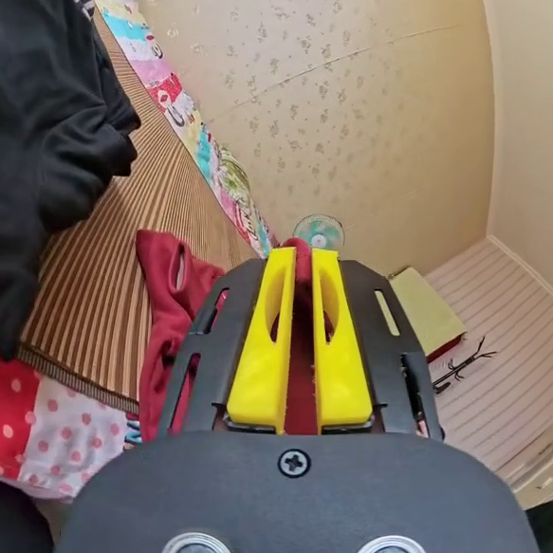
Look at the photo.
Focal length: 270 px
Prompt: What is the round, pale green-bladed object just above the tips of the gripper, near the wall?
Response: a fan

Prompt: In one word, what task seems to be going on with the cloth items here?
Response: Tidying

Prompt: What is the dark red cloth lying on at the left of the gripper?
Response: a brown striped mat

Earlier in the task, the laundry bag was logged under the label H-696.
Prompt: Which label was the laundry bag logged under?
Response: The laundry bag was logged under the label H-696.

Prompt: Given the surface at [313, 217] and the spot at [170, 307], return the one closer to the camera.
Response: The spot at [170, 307] is nearer the lens.

